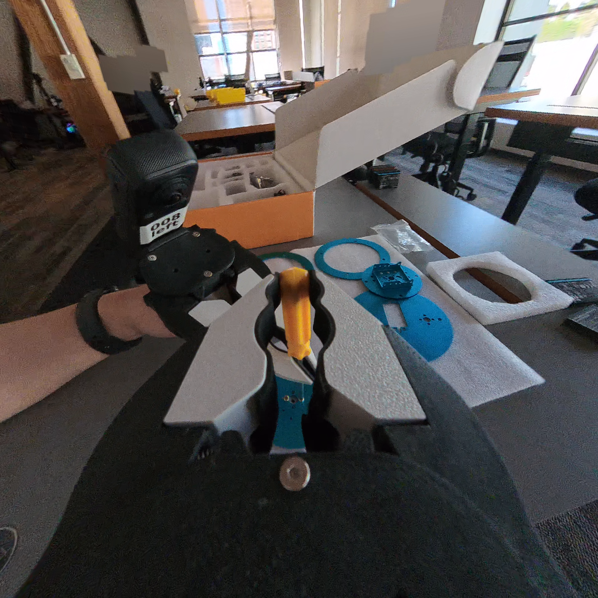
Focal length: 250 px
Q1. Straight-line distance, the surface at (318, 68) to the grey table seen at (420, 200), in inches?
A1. 206.8

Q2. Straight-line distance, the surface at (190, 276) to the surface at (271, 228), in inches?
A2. 10.8

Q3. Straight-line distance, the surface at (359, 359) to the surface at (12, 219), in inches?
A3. 161.5

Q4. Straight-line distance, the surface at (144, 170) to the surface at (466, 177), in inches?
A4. 130.9

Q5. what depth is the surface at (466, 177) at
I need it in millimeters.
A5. 2627

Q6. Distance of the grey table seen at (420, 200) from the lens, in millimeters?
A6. 574

